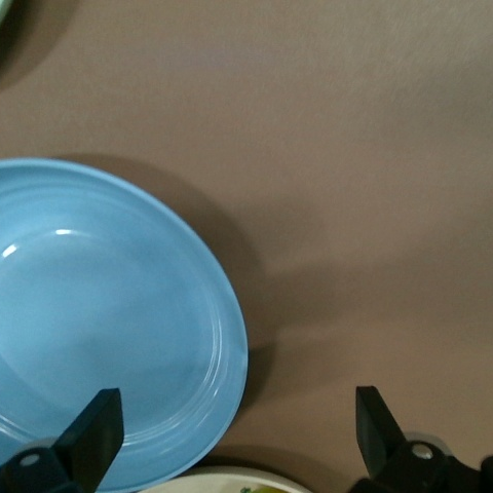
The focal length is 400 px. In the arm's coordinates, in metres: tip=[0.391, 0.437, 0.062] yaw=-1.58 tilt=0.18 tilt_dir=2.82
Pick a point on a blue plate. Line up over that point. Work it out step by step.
Blue plate: pixel (77, 290)
Going straight down, the gripper lands at: (248, 347)
Gap right in the picture ≈ -0.093 m
Gap up in the picture ≈ 0.023 m
Picture right, in the arm's axes = (cos(yaw), sin(yaw)) = (cos(-1.58), sin(-1.58)) = (-0.009, -1.000)
Picture up, in the arm's axes = (-sin(yaw), cos(yaw)) = (1.000, -0.009)
Move = gap right × picture right + gap up × picture up = -0.093 × (-0.009, -1.000) + 0.023 × (1.000, -0.009) = (0.024, 0.093) m
Goal = tip + move = (0.391, 0.437) + (0.024, 0.093) = (0.415, 0.530) m
Distance to move = √(0.024² + 0.093²) = 0.096 m
Already lined up (within 0.02 m)? 0.096 ≥ 0.02, so no
